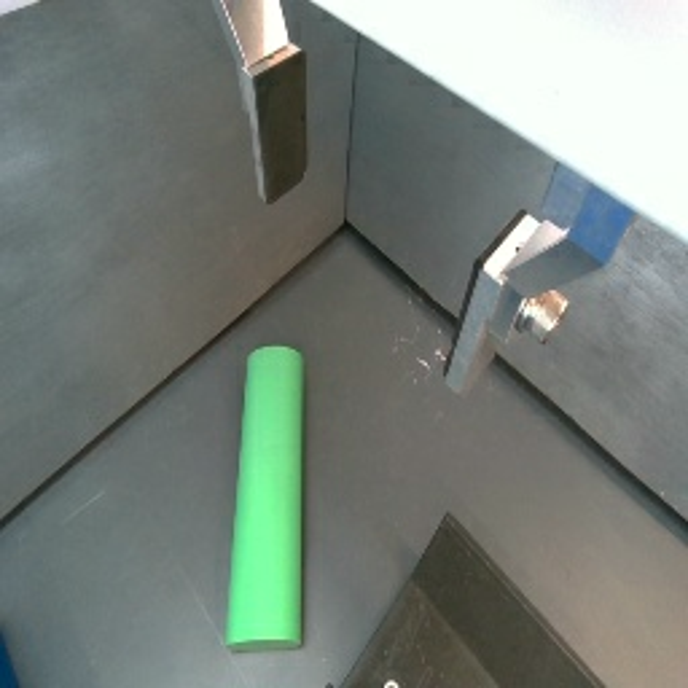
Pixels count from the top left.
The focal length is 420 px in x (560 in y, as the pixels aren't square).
<question>Estimate the depth separation of pixel (146, 511) relative to pixel (447, 662). (in millimetres) A rough figure will do.</question>
<answer>about 48 mm</answer>
<question>For this image, determine the depth of pixel (374, 485). (in millimetres) A rough figure will do.</question>
<answer>about 297 mm</answer>
<question>Report the depth value at pixel (248, 30). (in millimetres) A rough figure will do.</question>
<answer>about 144 mm</answer>
<question>Checking: how far is pixel (460, 630) from my camera right now in millimetres? A rough figure will do.</question>
<answer>about 245 mm</answer>
<question>Say the depth of pixel (366, 592). (in millimetres) A rough figure will do.</question>
<answer>about 264 mm</answer>
<question>How far do you reckon pixel (460, 630) is from pixel (374, 485) in millimetres? A rough figure will do.</question>
<answer>about 86 mm</answer>
<question>720 mm — is pixel (595, 342) closer than that to the camera? True or false?</question>
<answer>true</answer>
